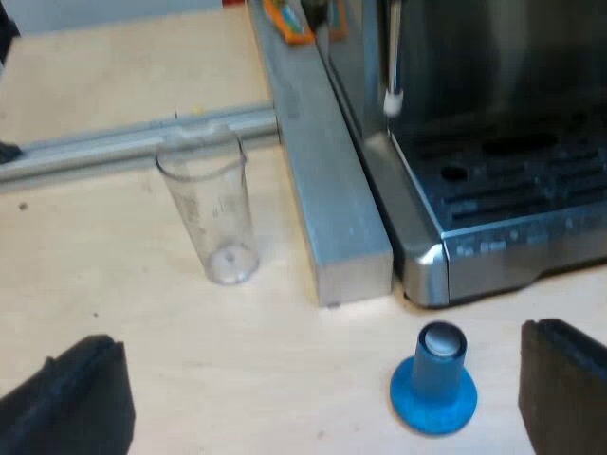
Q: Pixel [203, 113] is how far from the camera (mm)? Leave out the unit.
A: 513
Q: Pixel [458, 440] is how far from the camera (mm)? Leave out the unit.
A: 335
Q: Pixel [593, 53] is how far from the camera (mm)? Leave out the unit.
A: 428
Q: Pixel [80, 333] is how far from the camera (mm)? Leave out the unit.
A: 403
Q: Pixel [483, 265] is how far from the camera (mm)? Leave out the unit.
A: 366
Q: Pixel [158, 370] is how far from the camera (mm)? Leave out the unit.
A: 379
